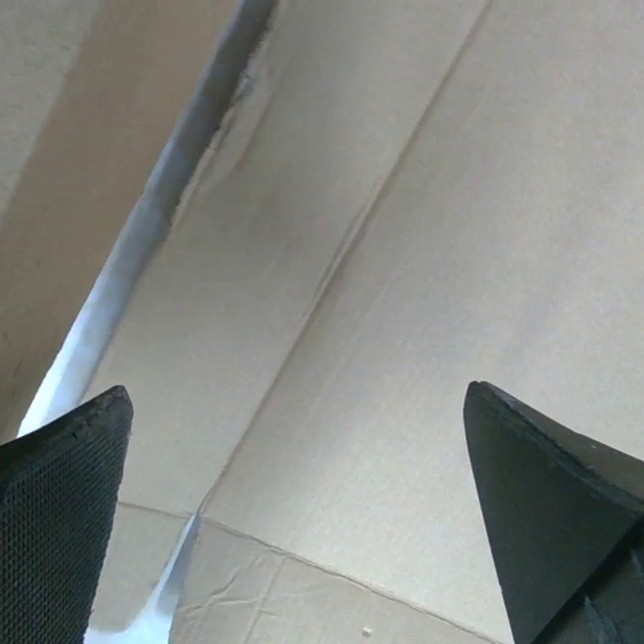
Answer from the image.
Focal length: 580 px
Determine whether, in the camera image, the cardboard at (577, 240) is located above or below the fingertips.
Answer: The cardboard at (577, 240) appears above the fingertips in the camera image.
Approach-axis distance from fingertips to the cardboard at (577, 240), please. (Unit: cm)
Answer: Something like 7.7 centimetres.
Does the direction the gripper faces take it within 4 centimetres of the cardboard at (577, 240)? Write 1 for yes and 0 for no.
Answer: 0
